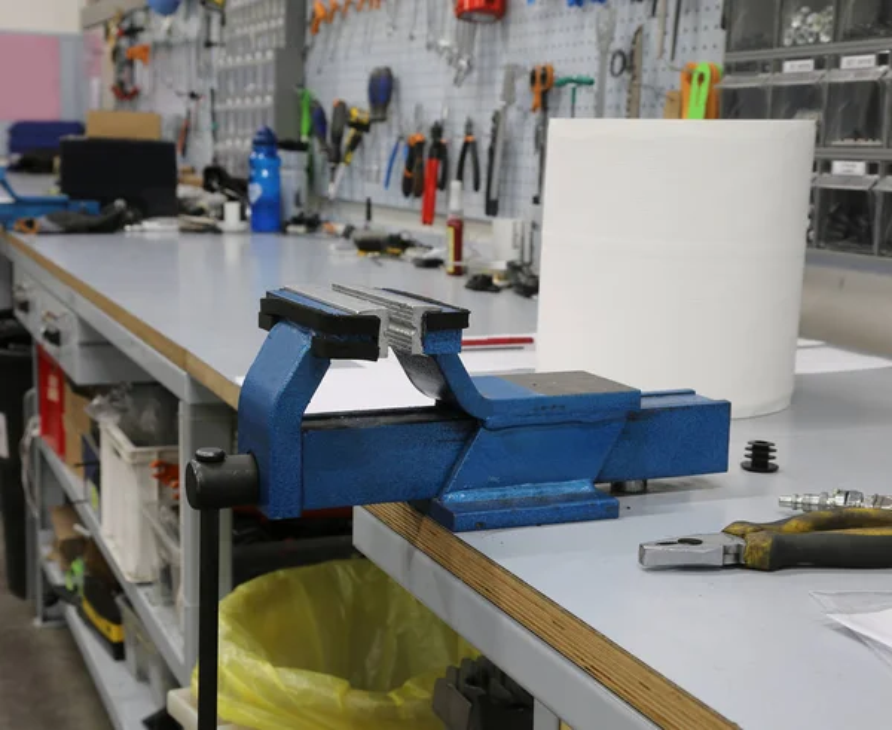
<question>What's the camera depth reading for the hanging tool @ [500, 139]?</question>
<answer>3.65m or so.</answer>
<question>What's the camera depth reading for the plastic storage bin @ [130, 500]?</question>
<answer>3.08m or so.</answer>
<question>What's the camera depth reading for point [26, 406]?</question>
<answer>3.99m or so.</answer>
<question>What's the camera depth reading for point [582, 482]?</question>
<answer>2.07m or so.</answer>
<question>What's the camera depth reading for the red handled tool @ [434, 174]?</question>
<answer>3.87m or so.</answer>
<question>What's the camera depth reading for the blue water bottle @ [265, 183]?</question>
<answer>4.25m or so.</answer>
